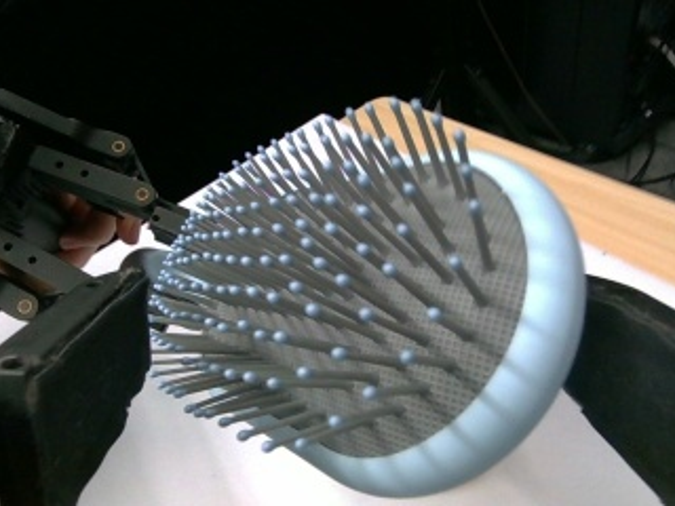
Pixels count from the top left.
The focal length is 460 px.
> i need the depth for the spot at pixel x=34, y=180
No need to be exact.
0.2 meters.
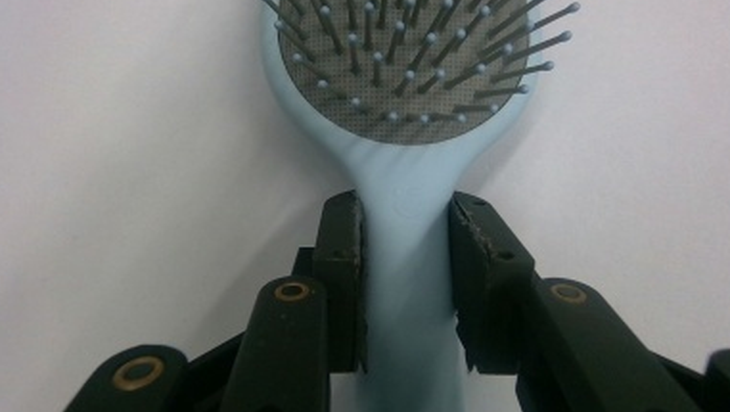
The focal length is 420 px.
> i need the depth for the spot at pixel x=451, y=303
No need to be exact.
0.1 meters.
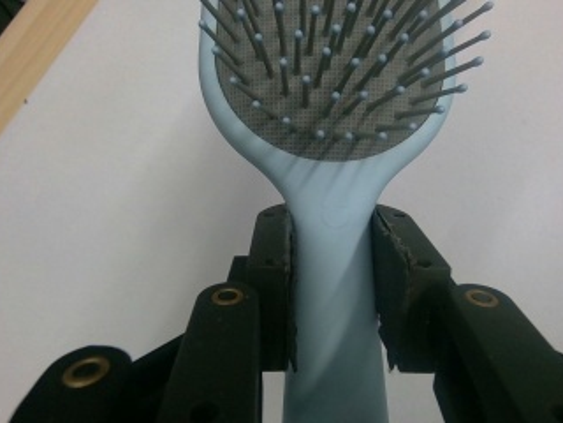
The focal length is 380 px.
> i need the depth for the spot at pixel x=307, y=217
No need to be exact.
0.1 meters.
